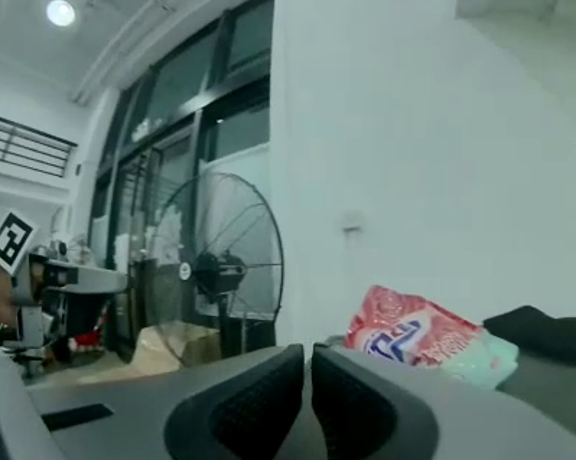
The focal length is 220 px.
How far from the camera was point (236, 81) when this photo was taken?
175.7 cm

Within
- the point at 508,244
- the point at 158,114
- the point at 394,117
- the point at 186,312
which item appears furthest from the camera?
the point at 158,114

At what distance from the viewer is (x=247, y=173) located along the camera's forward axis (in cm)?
165.7

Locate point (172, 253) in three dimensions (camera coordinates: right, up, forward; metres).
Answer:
(-1.062, -0.205, 1.902)

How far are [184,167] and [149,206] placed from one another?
2.037 ft

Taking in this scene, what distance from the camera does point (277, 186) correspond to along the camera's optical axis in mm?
1082

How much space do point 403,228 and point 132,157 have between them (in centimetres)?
332.8

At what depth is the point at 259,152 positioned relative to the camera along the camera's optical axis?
64.46 inches

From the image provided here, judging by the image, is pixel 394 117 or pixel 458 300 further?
pixel 394 117

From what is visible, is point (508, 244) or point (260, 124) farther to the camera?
point (260, 124)

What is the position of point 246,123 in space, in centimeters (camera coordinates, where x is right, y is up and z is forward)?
(-38.6, 95.8, 185.8)

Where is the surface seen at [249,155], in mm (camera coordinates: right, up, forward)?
(-313, 594, 1686)

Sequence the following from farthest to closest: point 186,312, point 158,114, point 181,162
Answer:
1. point 158,114
2. point 181,162
3. point 186,312

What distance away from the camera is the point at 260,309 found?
1359 mm

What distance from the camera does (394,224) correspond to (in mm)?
826

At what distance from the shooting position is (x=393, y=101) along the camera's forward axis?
2.920 feet

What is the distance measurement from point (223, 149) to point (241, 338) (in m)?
1.600

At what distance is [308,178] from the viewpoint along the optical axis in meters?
1.026

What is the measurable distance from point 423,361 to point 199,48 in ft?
13.447

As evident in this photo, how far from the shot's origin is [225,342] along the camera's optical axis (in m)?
0.870

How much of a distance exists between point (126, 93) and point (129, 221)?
3.215 meters

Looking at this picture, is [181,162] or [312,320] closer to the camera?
[312,320]

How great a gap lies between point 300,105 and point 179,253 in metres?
1.540
